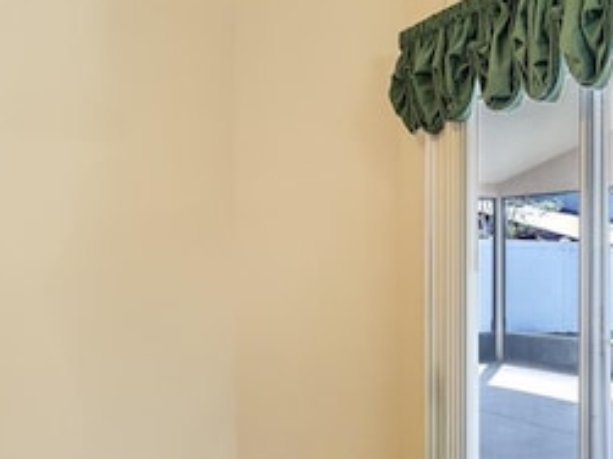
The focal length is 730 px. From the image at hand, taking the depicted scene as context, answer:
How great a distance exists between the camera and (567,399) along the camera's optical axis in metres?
3.14

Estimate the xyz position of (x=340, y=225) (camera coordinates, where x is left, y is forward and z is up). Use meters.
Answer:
(-0.20, 4.16, 0.01)

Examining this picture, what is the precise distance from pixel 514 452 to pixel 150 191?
2.45 m

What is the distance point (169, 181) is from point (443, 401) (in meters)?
1.97

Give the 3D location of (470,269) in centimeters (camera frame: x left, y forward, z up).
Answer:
(-82, 356, -21)

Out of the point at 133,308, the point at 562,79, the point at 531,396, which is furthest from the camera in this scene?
the point at 133,308

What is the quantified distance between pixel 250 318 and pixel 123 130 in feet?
4.27

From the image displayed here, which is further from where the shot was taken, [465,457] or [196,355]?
[196,355]

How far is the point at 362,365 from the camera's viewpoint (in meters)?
4.08

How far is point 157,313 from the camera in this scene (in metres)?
4.19

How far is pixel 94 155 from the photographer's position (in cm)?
404

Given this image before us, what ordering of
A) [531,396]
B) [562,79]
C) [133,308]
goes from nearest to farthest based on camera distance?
1. [562,79]
2. [531,396]
3. [133,308]

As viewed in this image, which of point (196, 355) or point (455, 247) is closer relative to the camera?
point (455, 247)

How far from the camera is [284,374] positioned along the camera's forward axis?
4.27 metres

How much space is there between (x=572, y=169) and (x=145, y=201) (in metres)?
2.32

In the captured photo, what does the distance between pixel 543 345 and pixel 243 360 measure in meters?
1.83

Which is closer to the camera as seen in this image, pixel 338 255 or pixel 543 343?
pixel 543 343

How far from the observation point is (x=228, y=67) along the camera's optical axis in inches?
174

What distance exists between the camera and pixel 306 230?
167 inches

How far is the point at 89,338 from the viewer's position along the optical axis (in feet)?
13.1

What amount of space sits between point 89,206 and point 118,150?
1.16 ft

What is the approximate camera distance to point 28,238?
3.86 metres

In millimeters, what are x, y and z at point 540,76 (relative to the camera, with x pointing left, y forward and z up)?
(-944, 2909, 604)
